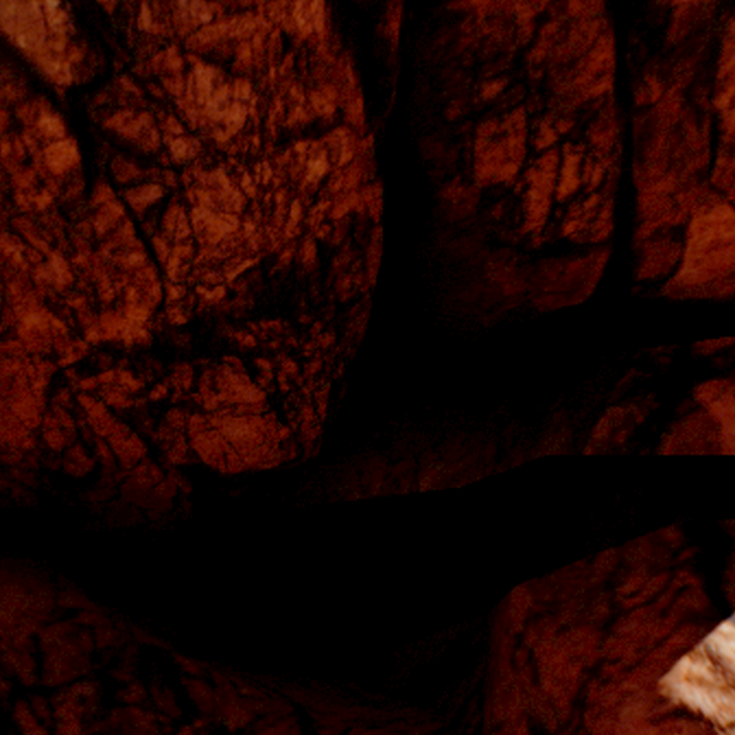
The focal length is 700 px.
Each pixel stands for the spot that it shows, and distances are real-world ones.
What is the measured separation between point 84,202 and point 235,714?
465cm

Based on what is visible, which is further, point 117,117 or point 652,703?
point 117,117

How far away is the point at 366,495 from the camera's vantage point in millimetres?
9313

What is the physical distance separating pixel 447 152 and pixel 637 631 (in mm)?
4233

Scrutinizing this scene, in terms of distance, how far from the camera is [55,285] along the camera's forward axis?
6.38 meters

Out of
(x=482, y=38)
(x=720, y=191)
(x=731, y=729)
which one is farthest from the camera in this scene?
(x=720, y=191)

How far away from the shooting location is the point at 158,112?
578cm

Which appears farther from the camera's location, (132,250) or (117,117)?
(132,250)

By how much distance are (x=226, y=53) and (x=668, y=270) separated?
4.86 metres

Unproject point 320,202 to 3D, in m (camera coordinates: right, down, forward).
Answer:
(-0.45, -1.46, 6.11)

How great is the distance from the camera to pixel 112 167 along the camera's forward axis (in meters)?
5.84

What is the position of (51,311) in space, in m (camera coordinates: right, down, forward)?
(-3.13, -0.55, 6.52)

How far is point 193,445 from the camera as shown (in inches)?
303

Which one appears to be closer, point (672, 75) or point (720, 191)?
point (672, 75)

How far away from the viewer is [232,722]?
5.87 metres

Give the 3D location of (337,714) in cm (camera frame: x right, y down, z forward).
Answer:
(-31, 303, 621)

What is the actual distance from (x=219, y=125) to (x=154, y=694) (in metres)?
4.95

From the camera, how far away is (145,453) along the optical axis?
773 centimetres

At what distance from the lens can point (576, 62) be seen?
240 inches

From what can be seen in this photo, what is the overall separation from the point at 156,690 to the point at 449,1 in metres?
6.37

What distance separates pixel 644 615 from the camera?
4.64 m

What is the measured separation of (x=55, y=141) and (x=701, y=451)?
6.31 meters

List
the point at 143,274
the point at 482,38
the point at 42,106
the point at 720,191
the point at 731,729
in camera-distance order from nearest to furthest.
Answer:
1. the point at 731,729
2. the point at 42,106
3. the point at 482,38
4. the point at 143,274
5. the point at 720,191
